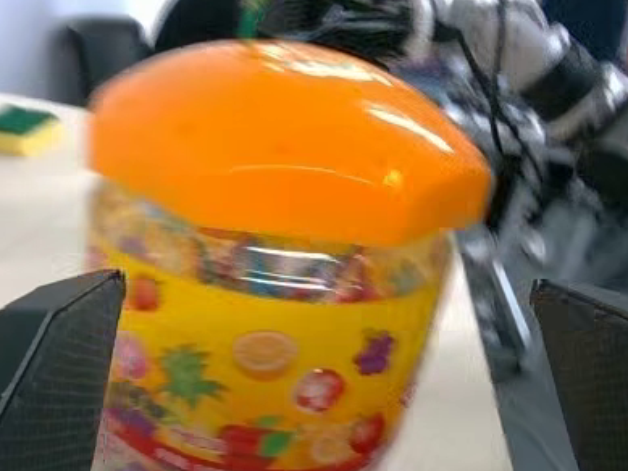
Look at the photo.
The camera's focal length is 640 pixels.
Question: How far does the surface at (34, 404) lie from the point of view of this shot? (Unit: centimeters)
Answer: Approx. 6.5 centimeters

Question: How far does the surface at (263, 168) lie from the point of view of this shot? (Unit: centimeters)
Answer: Approx. 17.4 centimeters

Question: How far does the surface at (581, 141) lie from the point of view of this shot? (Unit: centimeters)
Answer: Approx. 50.3 centimeters

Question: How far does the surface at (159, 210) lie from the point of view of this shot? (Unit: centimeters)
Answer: Approx. 18.6 centimeters

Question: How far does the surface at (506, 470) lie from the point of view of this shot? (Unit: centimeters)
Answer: Approx. 37.2 centimeters

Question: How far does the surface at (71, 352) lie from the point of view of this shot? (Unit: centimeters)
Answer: Approx. 7.7 centimeters

